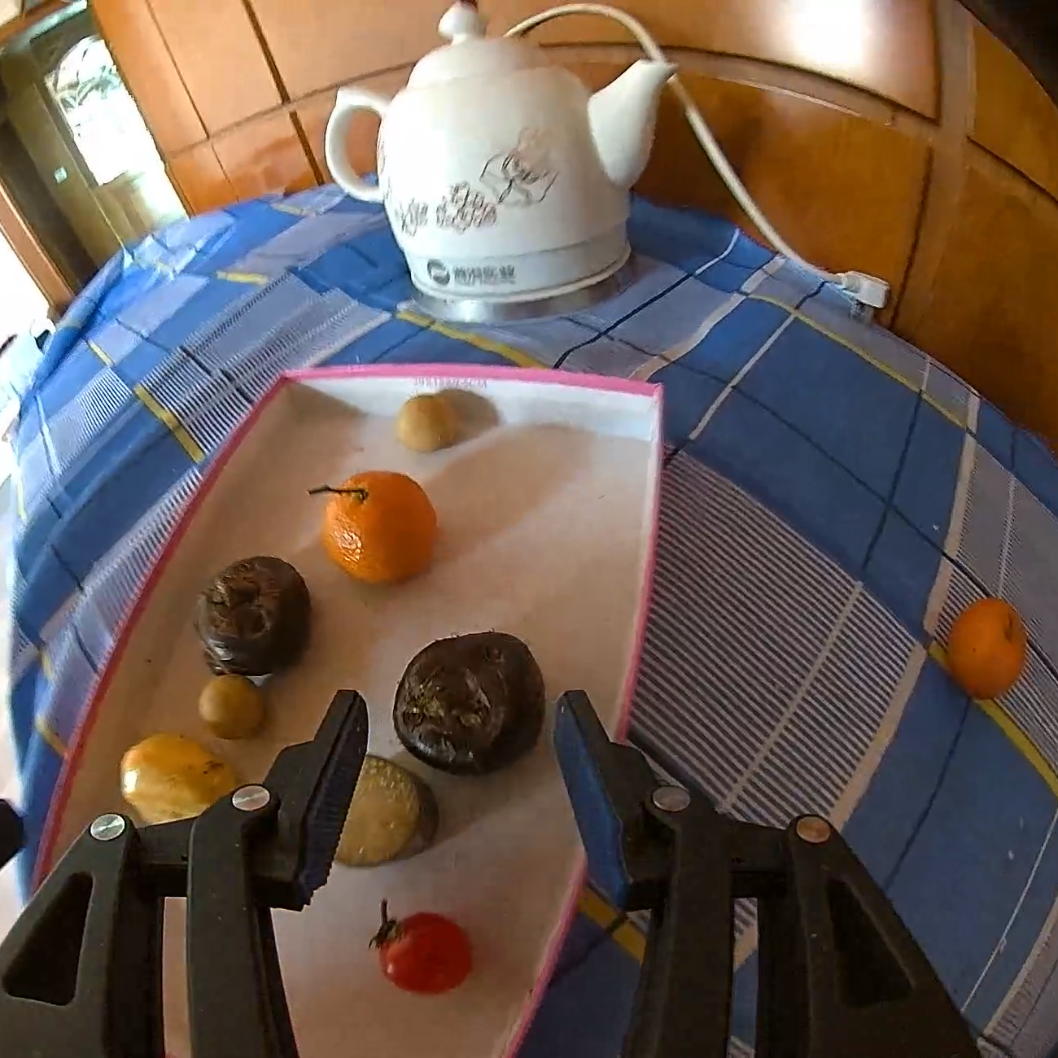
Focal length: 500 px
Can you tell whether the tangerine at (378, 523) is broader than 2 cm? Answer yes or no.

Yes.

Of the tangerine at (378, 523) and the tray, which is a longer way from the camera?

tray

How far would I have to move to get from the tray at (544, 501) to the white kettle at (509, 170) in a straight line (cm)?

17.0

